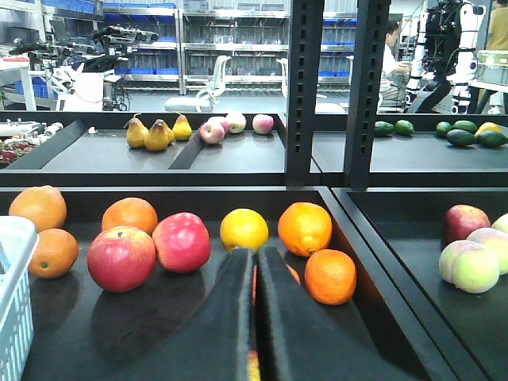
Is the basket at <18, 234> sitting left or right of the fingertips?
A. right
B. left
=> B
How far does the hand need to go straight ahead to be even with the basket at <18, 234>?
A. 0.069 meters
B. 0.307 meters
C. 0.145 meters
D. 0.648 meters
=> B
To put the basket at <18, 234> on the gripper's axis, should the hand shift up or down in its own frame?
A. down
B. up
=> A
